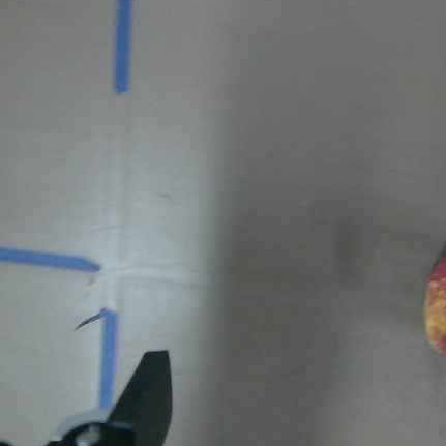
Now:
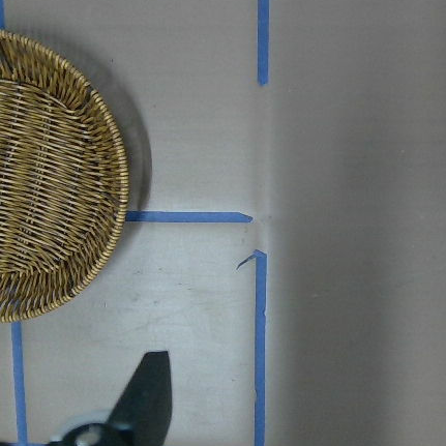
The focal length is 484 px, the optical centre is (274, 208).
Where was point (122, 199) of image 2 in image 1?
out of view
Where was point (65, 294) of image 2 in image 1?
out of view
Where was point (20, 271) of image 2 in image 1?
out of view
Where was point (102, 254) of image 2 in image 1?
out of view
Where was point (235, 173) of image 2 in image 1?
[79, 205]
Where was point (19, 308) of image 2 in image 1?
out of view
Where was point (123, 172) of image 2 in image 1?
out of view
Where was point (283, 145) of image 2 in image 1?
[145, 174]
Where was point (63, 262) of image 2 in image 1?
out of view
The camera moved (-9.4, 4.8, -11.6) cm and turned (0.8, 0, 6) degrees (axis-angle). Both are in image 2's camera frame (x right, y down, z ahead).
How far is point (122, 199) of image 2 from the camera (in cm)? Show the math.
Match in image 1: out of view, so can't triangulate
Estimated depth ≈ 40.9 cm
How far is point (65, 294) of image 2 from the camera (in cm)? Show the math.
Match in image 1: out of view, so can't triangulate
Estimated depth ≈ 42.5 cm
